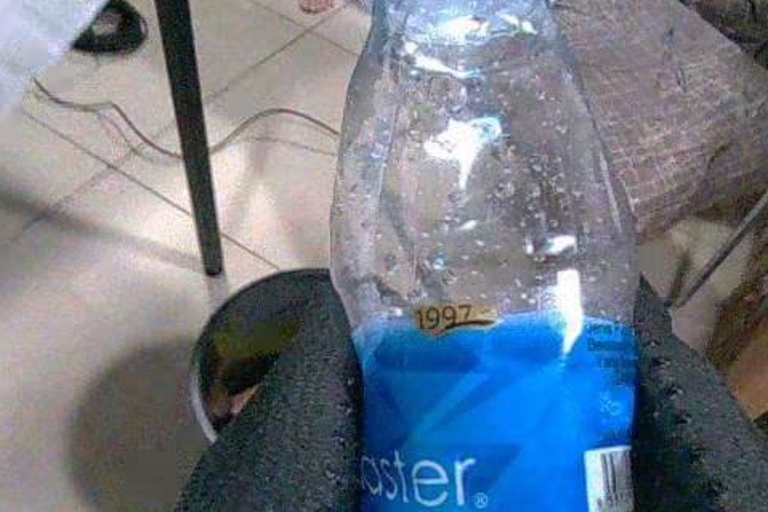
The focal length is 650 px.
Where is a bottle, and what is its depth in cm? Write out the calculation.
Pixel: (485, 246)
Opposite edges: (332, 272), (634, 270)
Apparent size = sqrt((634 - 332)^2 + (272 - 270)^2) = 302 px
Real size: about 3.7 cm
Distance from the camera = focal length * real size / apparent size = 650 * 3.7 / 302 = 8.0 cm
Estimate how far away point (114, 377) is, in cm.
84.4
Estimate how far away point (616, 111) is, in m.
0.698
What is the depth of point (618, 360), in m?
0.072
